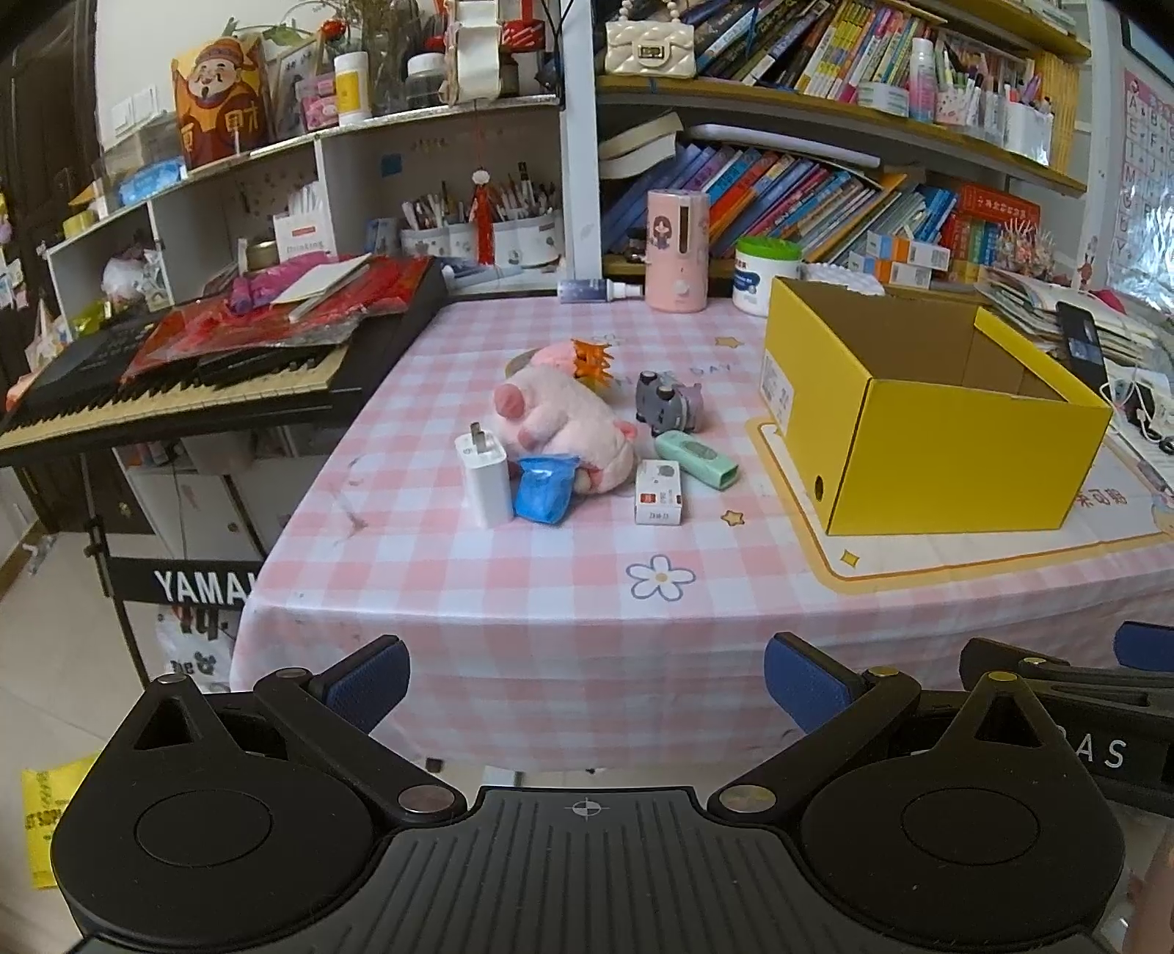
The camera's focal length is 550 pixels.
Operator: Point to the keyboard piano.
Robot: column 184, row 368
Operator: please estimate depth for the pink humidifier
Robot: 658 mm
